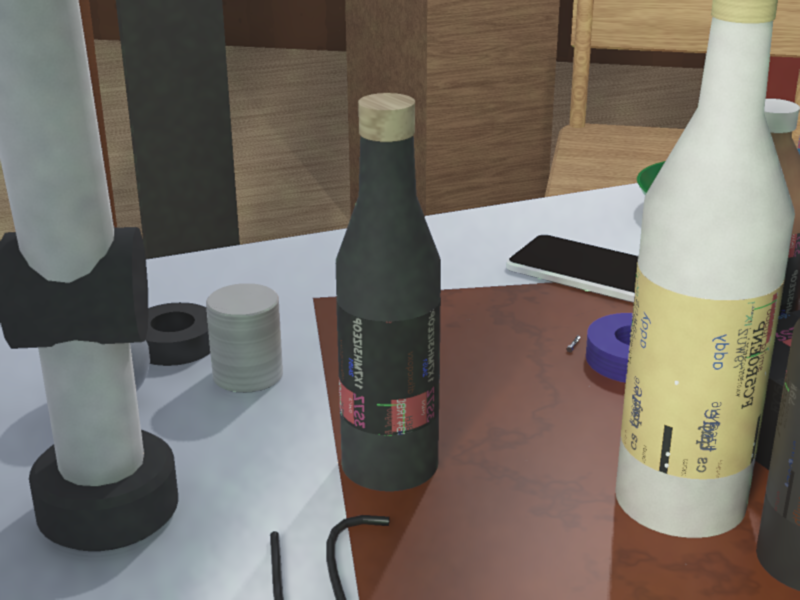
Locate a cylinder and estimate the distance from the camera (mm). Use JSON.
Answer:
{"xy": [245, 337], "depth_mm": 773}

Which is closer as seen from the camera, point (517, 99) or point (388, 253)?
point (388, 253)

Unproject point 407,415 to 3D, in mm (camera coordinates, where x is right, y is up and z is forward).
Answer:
(4, -67, 670)

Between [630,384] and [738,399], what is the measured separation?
0.060 metres

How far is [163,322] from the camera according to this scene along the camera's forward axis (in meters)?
0.860

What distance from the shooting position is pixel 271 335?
78.3 cm

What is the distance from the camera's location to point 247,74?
402.2 cm

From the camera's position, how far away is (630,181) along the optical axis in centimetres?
183.2

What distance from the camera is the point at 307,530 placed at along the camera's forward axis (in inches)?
25.98

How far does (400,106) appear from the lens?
0.606m

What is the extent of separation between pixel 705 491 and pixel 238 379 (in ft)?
1.049

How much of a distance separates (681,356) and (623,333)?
0.235m

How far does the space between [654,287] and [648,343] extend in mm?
33

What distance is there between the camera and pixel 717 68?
55.9cm

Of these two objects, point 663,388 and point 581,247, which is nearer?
point 663,388

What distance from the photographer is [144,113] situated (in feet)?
6.146

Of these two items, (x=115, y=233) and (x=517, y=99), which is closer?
(x=115, y=233)

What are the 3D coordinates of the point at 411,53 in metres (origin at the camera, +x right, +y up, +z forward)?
(0.023, 0.486, 2.284)
